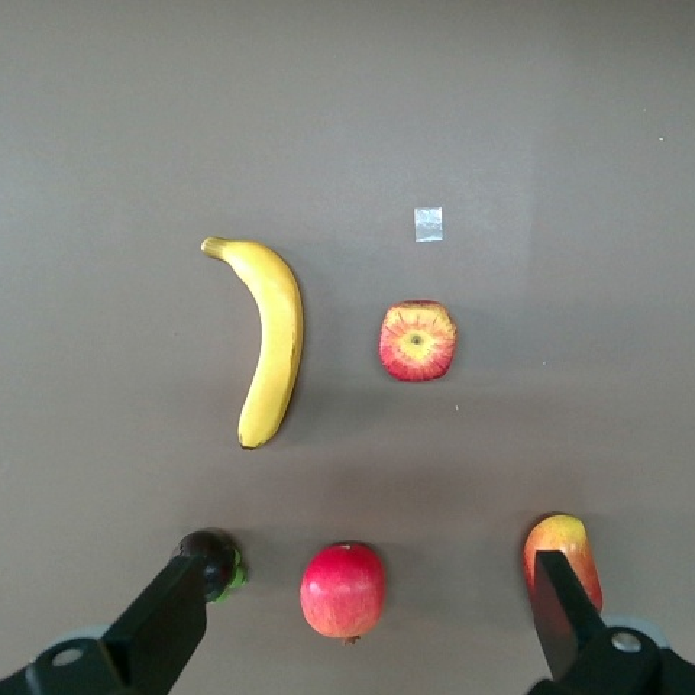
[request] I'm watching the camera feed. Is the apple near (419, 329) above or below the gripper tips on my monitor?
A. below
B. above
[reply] B
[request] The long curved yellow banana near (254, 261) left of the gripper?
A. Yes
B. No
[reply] A
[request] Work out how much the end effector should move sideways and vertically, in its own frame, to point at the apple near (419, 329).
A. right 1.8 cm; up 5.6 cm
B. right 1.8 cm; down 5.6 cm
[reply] A
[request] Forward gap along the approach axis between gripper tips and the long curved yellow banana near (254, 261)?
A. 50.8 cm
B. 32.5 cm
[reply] B
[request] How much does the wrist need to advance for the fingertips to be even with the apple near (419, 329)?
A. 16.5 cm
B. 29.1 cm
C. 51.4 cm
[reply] B
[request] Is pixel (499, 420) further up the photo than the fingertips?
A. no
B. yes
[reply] B
